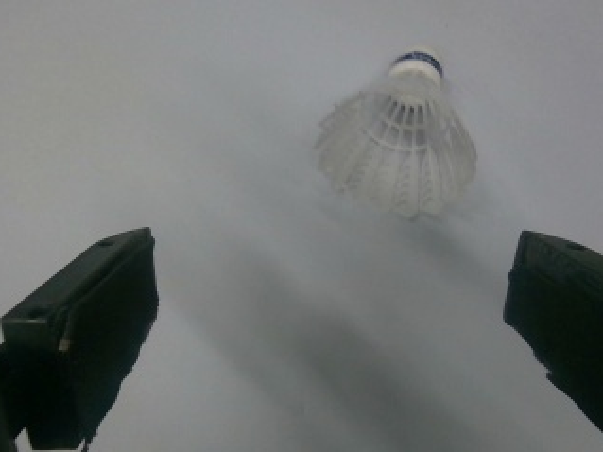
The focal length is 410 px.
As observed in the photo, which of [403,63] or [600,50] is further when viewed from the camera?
[600,50]

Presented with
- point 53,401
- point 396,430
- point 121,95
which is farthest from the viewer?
point 121,95

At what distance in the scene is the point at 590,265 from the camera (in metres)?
0.067

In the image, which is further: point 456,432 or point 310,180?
point 310,180

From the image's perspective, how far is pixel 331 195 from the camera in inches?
7.58

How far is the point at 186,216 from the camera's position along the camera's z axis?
188 mm

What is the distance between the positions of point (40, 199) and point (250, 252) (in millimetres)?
104

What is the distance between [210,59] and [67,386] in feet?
0.635

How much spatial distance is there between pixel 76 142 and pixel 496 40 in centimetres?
22.6

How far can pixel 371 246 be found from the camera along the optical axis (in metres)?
0.184

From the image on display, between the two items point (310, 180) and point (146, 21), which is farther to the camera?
point (146, 21)

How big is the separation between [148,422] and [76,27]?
0.209m

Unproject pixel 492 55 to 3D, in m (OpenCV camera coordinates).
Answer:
(0.102, -0.091, 0.221)

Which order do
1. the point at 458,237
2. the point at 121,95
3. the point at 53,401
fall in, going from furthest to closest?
1. the point at 121,95
2. the point at 458,237
3. the point at 53,401

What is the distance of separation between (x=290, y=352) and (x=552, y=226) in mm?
131

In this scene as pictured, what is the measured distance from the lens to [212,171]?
7.71 inches

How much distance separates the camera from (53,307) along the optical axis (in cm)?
6.1

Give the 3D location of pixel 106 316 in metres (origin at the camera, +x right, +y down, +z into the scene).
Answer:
(-0.034, 0.016, 0.071)

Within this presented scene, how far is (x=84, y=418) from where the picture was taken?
0.211ft

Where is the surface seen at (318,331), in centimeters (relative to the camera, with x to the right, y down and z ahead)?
(0.7, 4.4, 17.2)

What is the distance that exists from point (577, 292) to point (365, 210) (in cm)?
12.4

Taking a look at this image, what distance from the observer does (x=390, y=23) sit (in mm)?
227

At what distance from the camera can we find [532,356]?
0.557 ft
